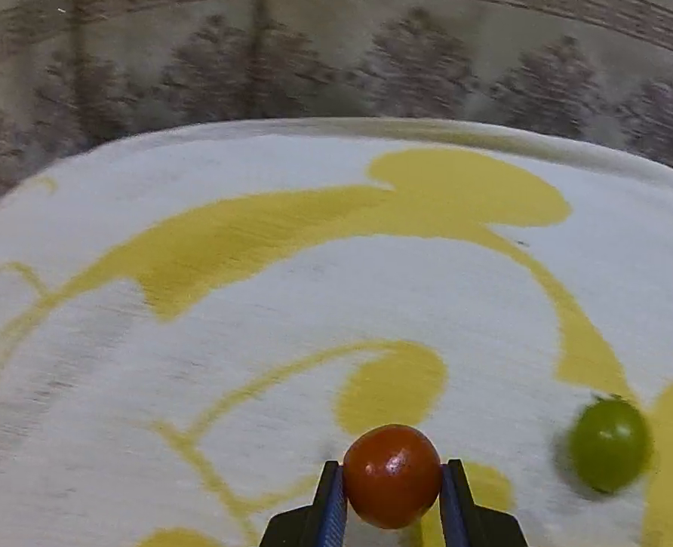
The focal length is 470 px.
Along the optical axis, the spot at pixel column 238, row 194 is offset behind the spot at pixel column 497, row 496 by 15.9 cm.
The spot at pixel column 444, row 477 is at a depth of 10.5 cm.
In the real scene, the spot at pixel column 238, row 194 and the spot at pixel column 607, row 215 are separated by 26.9 cm, point to point.
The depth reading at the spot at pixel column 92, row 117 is 46.3 cm.
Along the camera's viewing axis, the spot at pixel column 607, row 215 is 30.9 cm out.
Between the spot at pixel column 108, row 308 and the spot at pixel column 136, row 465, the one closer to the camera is the spot at pixel column 136, row 465.
